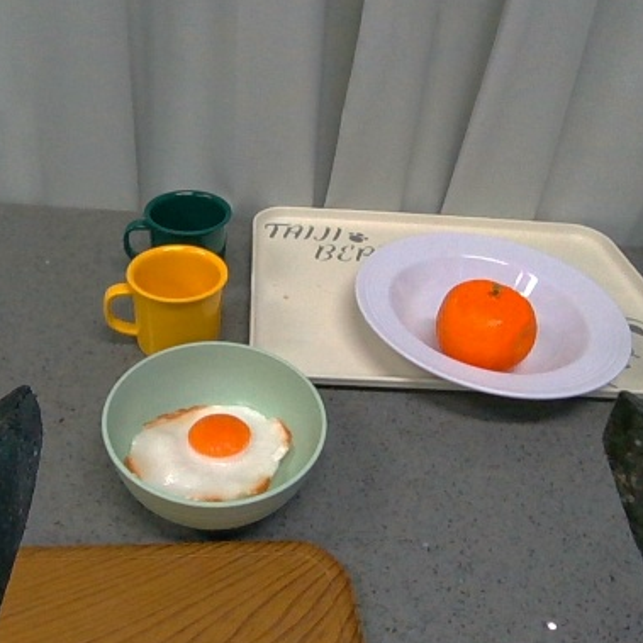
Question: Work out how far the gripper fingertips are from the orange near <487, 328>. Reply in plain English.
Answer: It measures 44 centimetres.

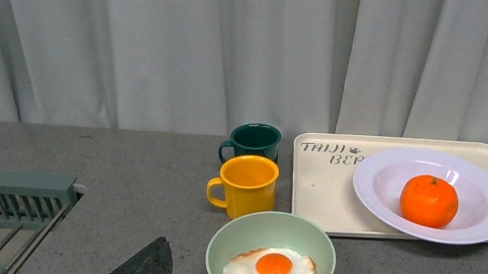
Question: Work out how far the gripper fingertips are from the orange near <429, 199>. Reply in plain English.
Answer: It measures 44 centimetres.

